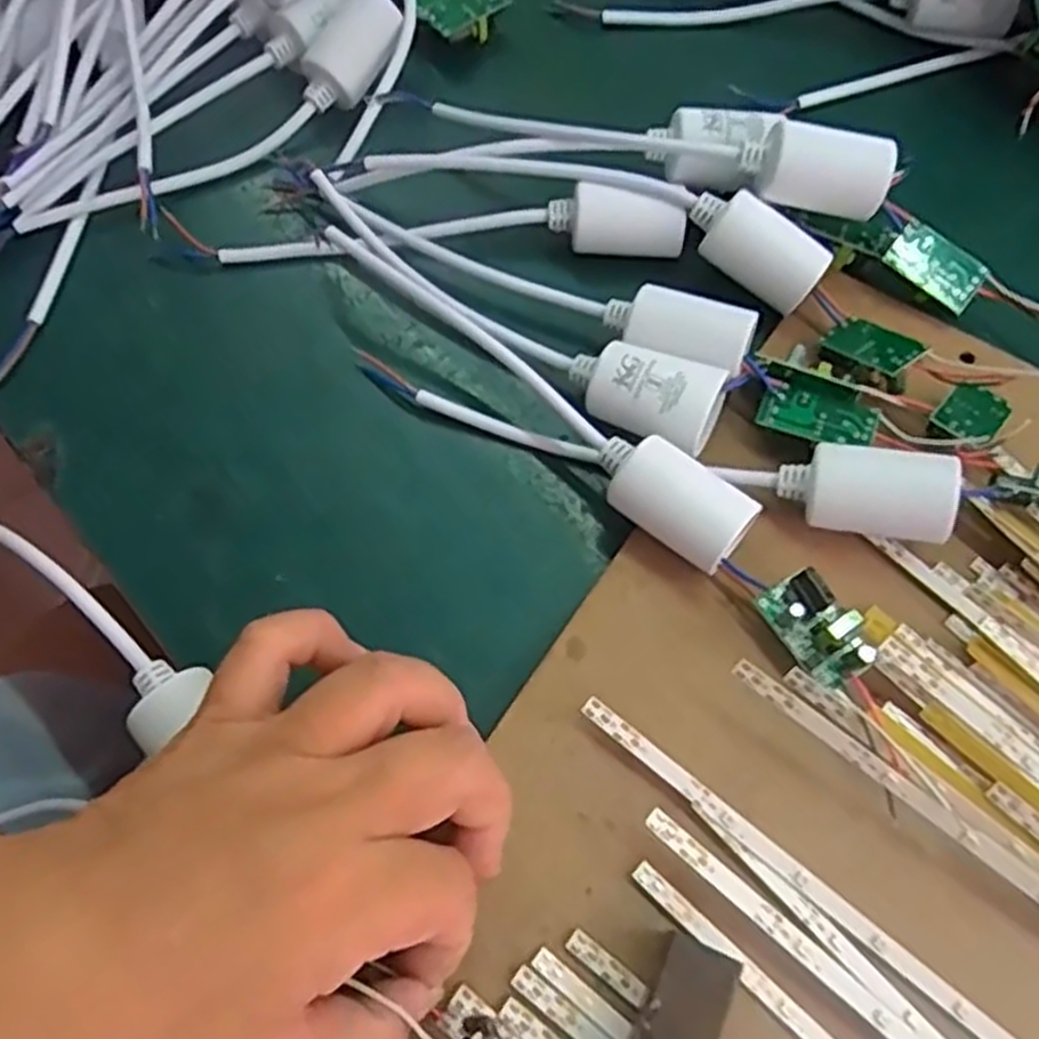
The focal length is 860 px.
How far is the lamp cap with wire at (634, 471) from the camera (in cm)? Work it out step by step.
Edges: (287, 166), (754, 520)
Actual span ≈ 21.3 cm
Span in the image = sqrt((754 - 287)^2 + (520 - 166)^2) = 586 px
Depth = focal length * actual span / span in the image = 860 * 21.3 / 586 = 31.3 cm
